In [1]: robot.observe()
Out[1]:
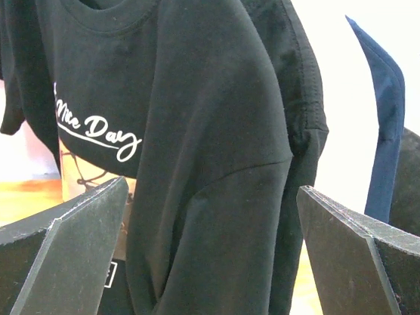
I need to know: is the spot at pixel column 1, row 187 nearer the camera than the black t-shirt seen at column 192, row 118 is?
no

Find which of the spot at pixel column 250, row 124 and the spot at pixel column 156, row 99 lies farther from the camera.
the spot at pixel column 156, row 99

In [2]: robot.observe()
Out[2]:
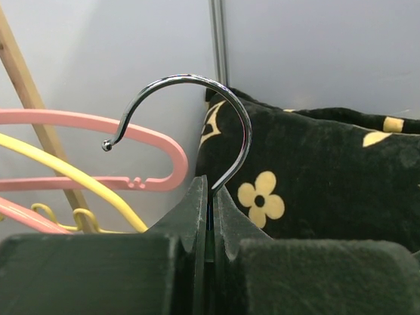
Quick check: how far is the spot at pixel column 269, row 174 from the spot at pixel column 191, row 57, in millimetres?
376 mm

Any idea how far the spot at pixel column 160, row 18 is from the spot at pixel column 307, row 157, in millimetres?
442 mm

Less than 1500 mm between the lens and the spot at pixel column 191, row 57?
yes

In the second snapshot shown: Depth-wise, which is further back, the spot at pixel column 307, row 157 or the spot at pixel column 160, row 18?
the spot at pixel column 160, row 18

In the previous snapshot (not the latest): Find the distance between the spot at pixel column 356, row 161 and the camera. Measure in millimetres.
355 mm

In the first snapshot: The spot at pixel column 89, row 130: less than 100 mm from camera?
no

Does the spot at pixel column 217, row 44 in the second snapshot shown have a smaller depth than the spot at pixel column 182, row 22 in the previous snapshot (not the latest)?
no

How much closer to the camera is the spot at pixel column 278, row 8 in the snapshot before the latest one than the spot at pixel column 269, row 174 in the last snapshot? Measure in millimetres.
383 mm

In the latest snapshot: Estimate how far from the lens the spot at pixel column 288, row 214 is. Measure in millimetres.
562 mm

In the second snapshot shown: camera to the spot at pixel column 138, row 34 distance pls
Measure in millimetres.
627 mm

